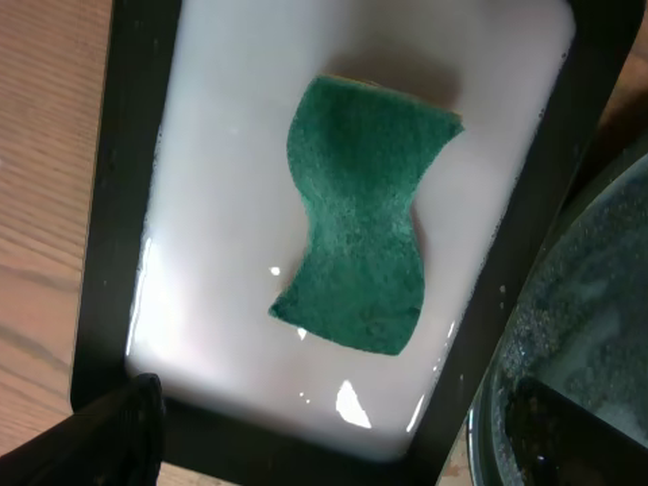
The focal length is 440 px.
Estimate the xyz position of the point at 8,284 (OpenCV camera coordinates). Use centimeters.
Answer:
(-18.1, 2.4, 25.6)

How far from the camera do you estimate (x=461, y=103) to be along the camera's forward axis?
19.5 cm

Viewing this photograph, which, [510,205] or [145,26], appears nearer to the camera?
[145,26]

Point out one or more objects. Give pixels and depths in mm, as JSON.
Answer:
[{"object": "small rectangular tray", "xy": [119, 203], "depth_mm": 206}, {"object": "green sponge", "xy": [359, 218], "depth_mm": 191}]

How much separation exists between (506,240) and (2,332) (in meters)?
0.29

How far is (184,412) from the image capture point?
10.00 inches

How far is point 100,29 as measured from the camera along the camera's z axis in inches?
8.29

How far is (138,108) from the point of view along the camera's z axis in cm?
19.7

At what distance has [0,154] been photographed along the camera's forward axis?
23.4 centimetres

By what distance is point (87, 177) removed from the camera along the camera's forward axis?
0.23 meters

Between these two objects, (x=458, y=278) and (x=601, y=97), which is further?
(x=458, y=278)

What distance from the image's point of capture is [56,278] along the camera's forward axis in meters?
0.25

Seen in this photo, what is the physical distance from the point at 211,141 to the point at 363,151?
0.08m

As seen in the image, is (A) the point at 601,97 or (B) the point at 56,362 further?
(B) the point at 56,362

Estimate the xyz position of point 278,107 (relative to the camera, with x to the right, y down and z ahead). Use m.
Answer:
(-0.021, -0.064, 0.206)

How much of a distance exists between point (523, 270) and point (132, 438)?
0.16 metres

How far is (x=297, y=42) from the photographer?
0.20 meters

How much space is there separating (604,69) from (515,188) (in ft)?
0.20
